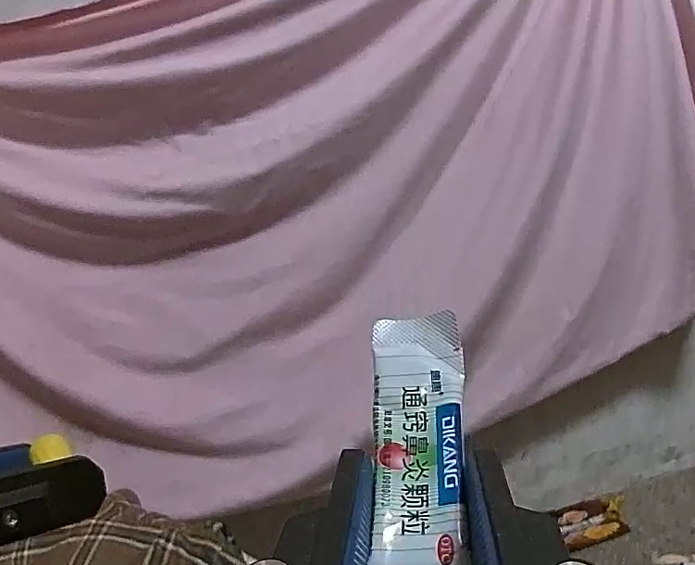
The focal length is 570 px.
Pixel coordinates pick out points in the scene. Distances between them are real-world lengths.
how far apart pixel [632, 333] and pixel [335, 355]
roughly 54.3 cm
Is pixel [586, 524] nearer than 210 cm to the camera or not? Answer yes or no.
yes
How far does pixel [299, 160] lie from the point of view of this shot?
roughly 92.7 cm
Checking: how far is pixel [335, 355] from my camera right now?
roughly 94.9 cm
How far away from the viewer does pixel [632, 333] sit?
roughly 95.3 cm
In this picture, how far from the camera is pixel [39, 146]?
roughly 91.1 cm
